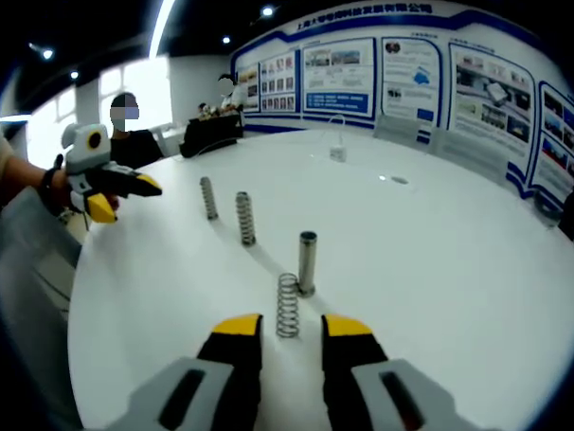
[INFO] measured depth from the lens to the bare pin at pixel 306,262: 13.3 centimetres.
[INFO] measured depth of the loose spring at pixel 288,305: 13.8 centimetres.
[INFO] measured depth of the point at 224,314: 13.5 centimetres.
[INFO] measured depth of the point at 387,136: 166.7 centimetres.
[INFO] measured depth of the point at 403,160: 54.7 centimetres.
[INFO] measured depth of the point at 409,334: 10.8 centimetres.
